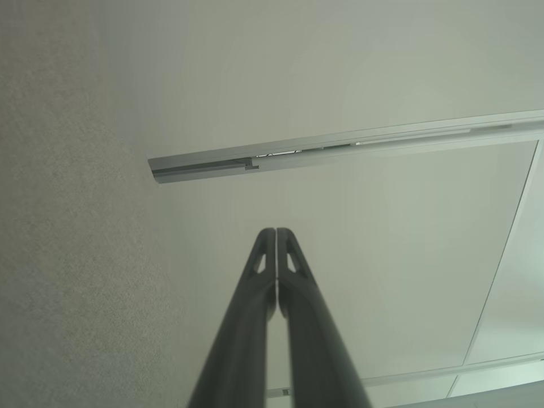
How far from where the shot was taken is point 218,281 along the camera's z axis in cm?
89.8

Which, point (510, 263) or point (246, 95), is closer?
point (246, 95)

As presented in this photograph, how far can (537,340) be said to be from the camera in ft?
3.583

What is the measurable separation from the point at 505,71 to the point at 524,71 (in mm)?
53

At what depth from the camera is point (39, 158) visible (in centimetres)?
19.7

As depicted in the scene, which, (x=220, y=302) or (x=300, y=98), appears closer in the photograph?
(x=300, y=98)

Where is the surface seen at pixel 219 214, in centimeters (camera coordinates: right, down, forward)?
(-14.6, 2.9, 79.0)

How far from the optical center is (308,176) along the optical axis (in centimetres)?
74.6

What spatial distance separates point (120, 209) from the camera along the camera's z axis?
0.292m

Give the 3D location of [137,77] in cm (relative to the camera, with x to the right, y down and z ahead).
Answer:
(-28.7, -27.4, 61.3)

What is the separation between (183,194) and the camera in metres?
0.760

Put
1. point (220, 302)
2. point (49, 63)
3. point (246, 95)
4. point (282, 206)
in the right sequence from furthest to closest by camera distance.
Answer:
point (220, 302)
point (282, 206)
point (246, 95)
point (49, 63)

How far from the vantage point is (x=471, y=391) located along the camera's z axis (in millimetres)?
1249

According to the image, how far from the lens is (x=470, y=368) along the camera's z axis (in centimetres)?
115.4

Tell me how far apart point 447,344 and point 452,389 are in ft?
1.240

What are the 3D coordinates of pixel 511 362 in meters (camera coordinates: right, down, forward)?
(1.094, 0.722, 1.151)

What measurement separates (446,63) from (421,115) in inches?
4.77

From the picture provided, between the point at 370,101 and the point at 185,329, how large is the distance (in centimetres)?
61.4

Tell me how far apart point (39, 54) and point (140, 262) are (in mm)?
209

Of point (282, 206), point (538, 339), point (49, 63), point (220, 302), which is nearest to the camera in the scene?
point (49, 63)

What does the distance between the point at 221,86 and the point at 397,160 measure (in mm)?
479

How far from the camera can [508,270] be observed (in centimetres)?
89.9

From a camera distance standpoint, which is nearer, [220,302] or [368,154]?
[368,154]
